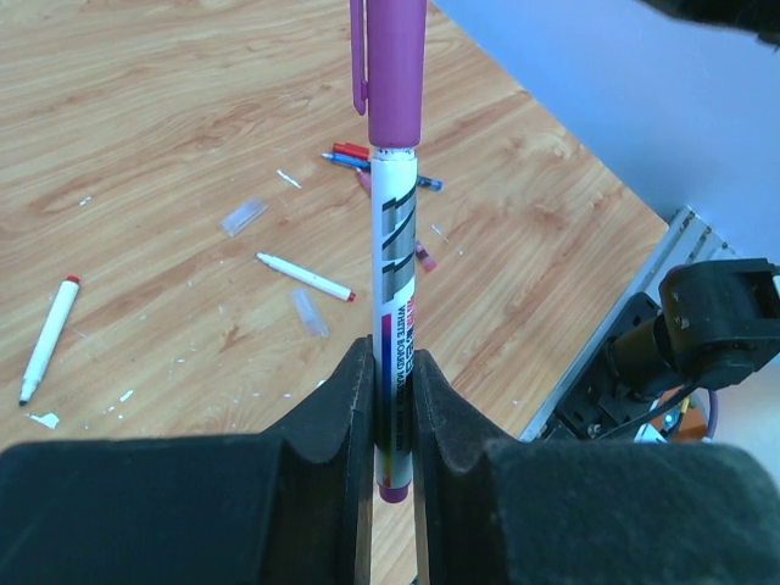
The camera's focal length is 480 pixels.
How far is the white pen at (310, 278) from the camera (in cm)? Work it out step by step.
Physical size: about 8.3 cm
Endpoints: (257, 255), (354, 298)
Apparent size = sqrt((354 - 257)^2 + (298 - 255)^2) = 106 px
Distance from the camera = focal length * physical size / apparent size = 480 * 8.3 / 106 = 37.6 cm
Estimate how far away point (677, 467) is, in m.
0.033
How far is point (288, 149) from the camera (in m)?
0.436
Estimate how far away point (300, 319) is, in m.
0.362
